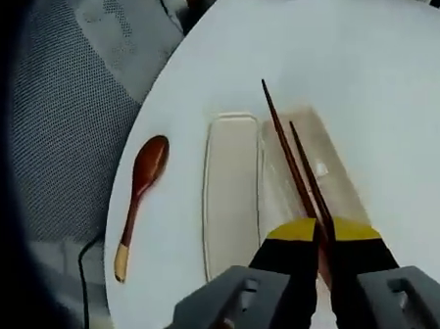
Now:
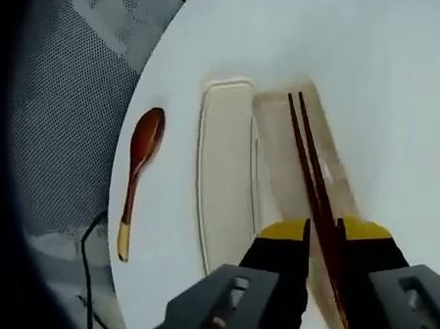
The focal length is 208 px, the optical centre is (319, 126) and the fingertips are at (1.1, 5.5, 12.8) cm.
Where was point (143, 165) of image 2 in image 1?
[146, 189]
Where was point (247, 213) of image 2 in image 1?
[252, 232]
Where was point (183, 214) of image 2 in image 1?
[187, 236]
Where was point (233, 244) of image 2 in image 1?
[238, 260]
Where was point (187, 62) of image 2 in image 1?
[190, 94]
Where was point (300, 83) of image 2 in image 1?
[301, 110]
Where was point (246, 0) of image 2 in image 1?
[244, 38]
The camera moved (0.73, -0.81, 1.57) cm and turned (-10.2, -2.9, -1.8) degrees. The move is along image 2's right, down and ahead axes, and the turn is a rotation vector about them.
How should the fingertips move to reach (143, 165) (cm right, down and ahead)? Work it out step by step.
Same point in image 1: (146, 189)
Lens distortion: too large to triangulate
Depth: about 14.9 cm
Right of the camera: about -17.5 cm
Down from the camera: about 3.9 cm
Offset = (right, down, depth) - fingertips = (-17.5, 3.9, 14.9) - (1.1, 5.5, 12.8) = (-18.6, -1.6, 2.1) cm
If I closed now, would that point be between the fingertips? no
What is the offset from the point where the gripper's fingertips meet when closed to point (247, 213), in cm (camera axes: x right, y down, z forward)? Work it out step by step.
Same point in image 1: (252, 232)
Lens distortion: too large to triangulate
Depth: about 14.6 cm
Right of the camera: about -5.6 cm
Down from the camera: about 6.9 cm
Offset = (right, down, depth) - fingertips = (-5.6, 6.9, 14.6) - (1.1, 5.5, 12.8) = (-6.7, 1.4, 1.8) cm
If I closed now, would that point be between the fingertips? no
